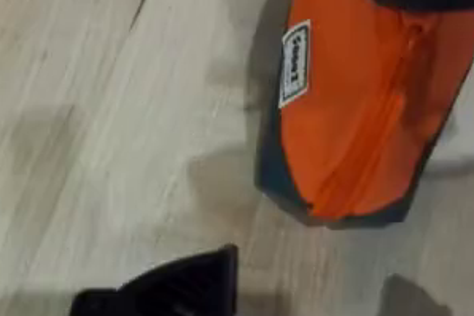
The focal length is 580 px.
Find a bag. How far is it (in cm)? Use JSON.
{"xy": [376, 59], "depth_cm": 22.5}
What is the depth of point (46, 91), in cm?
28.7
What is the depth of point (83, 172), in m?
0.281
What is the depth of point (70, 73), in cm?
29.1
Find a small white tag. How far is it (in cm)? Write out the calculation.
Position in the image: (295, 83)
Edge pixels: (293, 98), (298, 24)
Size in the image = sqrt((298 - 293)^2 + (98 - 24)^2) = 74 px
True size ≈ 3.6 cm
Distance = focal length * true size / size in the image = 580 * 3.6 / 74 = 28.2 cm
